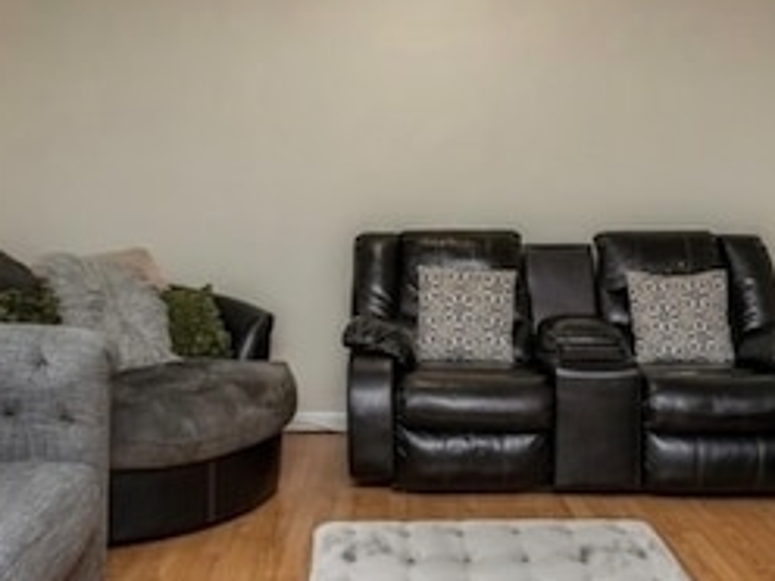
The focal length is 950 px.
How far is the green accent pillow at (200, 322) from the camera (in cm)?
408.2
